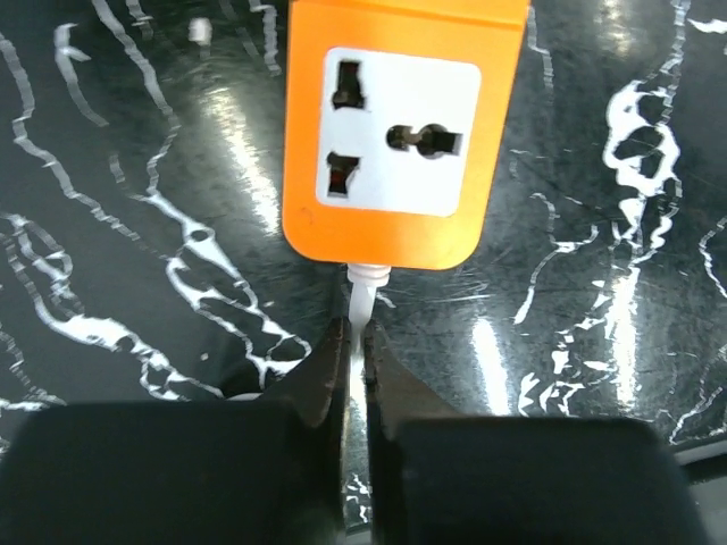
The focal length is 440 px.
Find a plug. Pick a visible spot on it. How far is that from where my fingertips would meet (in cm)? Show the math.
Where the fingertips would meet: pixel (359, 334), depth ≈ 14.9 cm
Plug: pixel (398, 110), depth ≈ 9.6 cm
Ahead = object depth - fingertip depth = 9.6 - 14.9 = -5.3 cm
Right of the fingertips ≈ 0.9 cm
Down from the fingertips ≈ -5.5 cm
Straight-line distance = √(ahead² + right² + down²) = √((-5.3)² + 0.9² + (-5.5)²) = 7.7 cm
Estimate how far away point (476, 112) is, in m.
0.097
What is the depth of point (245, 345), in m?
0.186
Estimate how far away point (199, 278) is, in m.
0.168
